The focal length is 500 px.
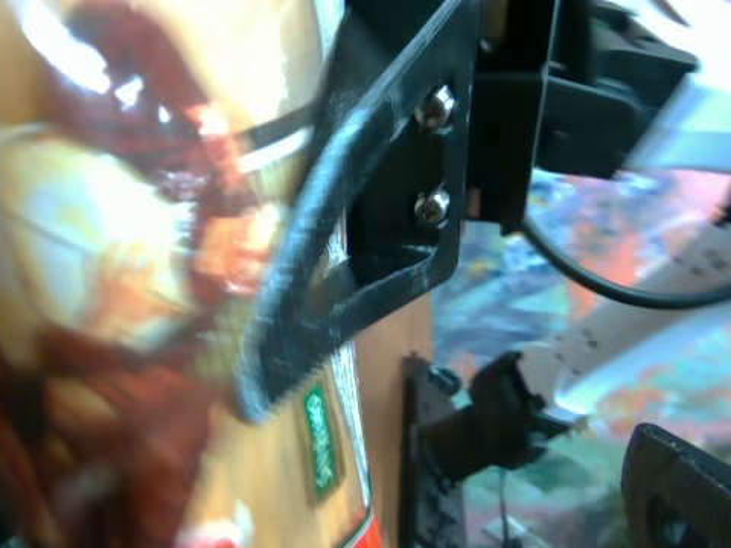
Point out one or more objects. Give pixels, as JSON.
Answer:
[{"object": "packet", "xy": [95, 305]}]

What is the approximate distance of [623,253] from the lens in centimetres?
99.9

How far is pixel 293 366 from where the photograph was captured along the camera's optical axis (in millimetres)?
66

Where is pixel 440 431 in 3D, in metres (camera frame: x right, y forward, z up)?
(0.075, 0.493, -0.157)

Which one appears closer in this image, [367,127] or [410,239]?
[367,127]

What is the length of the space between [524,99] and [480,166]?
0.065ft

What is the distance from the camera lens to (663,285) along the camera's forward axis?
37.4 cm

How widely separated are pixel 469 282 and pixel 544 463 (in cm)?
58.6

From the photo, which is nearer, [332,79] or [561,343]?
[332,79]

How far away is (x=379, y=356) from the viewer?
610mm

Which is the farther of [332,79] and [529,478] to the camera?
[529,478]

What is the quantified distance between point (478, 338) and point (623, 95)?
37.89 inches

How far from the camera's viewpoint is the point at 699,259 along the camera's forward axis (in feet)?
1.174

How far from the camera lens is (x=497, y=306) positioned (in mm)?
1087

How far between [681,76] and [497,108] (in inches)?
5.36

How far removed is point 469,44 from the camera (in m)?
0.090

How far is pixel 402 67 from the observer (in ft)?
0.239

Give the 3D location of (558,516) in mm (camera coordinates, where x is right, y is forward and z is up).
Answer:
(540, 1389, -682)
